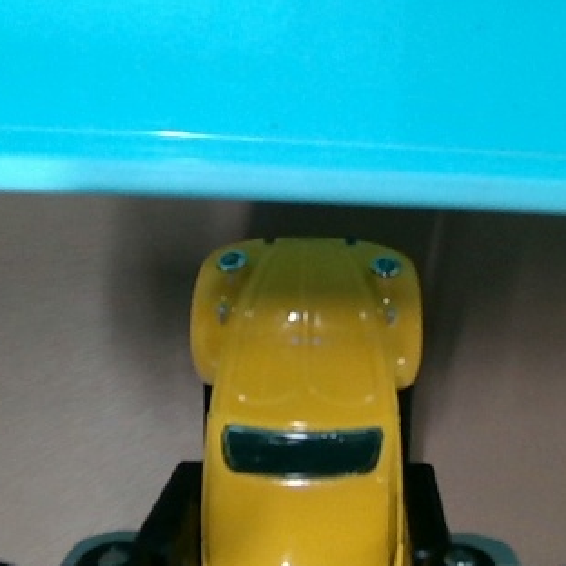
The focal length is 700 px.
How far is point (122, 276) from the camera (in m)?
0.188
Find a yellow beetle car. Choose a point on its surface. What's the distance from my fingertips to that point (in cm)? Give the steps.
Where the fingertips would meet: at (308, 503), depth: about 16.4 cm
Yellow beetle car: at (307, 325), depth: about 14.1 cm
Forward = object depth - fingertip depth = 14.1 - 16.4 = -2.3 cm
Right of the fingertips: about 0.1 cm
Down from the fingertips: about -4.4 cm
Straight-line distance = sqrt(forward^2 + right^2 + down^2) = sqrt((-2.3)^2 + 0.1^2 + (-4.4)^2) = 5.0 cm
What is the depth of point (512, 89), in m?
0.192
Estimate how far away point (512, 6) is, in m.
0.190
